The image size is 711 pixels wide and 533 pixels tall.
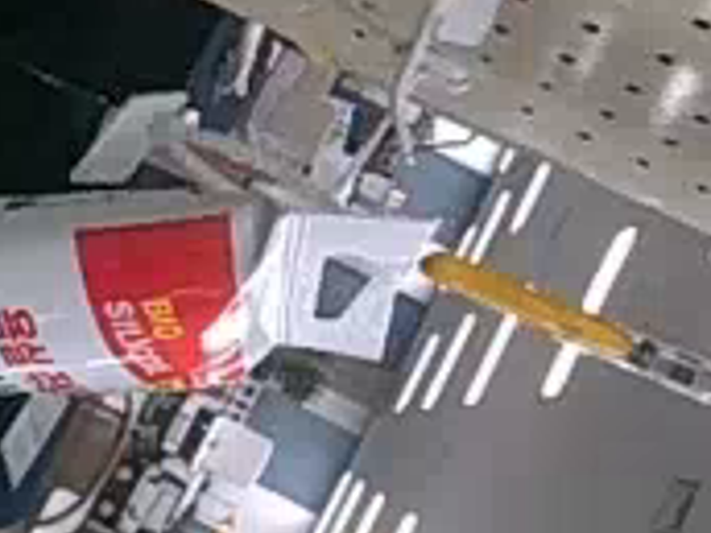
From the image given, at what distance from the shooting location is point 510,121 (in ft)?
1.539

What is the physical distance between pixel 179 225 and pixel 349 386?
506.8 cm

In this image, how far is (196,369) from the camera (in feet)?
0.317

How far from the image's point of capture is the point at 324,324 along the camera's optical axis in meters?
0.100

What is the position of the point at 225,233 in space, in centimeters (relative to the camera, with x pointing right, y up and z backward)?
(-1.4, 0.3, -9.4)

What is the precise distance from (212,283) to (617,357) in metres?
0.346

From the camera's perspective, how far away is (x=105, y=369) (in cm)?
9.8

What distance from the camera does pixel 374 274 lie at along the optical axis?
97 millimetres

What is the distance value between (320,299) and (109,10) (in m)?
1.506

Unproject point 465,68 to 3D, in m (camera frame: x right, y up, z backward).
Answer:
(0.048, 0.091, -0.432)

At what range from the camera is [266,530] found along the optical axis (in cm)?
500.3

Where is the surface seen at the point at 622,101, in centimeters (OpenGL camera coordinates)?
(10.8, 6.8, -40.1)

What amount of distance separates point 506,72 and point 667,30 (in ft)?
0.297

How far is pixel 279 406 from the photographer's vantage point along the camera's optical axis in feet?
16.947

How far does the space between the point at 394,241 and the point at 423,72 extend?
356mm

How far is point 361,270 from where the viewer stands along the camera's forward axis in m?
0.097

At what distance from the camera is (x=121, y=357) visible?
0.316 ft
